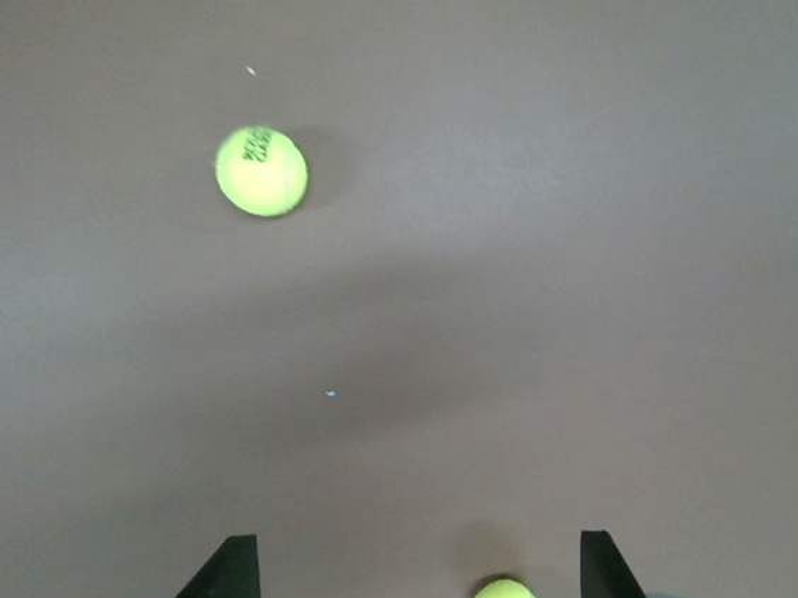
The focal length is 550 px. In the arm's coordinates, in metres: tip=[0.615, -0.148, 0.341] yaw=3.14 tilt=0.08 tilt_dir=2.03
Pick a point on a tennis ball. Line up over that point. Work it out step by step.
Tennis ball: pixel (262, 173)
Where the gripper would land: (427, 336)
Error right in the image: about -0.121 m
Error up in the image: about 0.140 m
Image right, in the arm's axes = (cos(yaw), sin(yaw)) = (cos(3.14), sin(3.14)) = (-1.000, 0.002)
Image up, in the arm's axes = (-sin(yaw), cos(yaw)) = (-0.002, -1.000)
Move = error right * image right + error up * image up = -0.121 * (-1.000, 0.002) + 0.140 * (-0.002, -1.000) = (0.121, -0.140) m
Goal = tip + move = (0.615, -0.148) + (0.121, -0.140) = (0.736, -0.288) m
Length of the move = sqrt(0.121^2 + (-0.140)^2) = 0.185 m
Lined up already (within 0.02 m)? 0.185 >= 0.02, so no
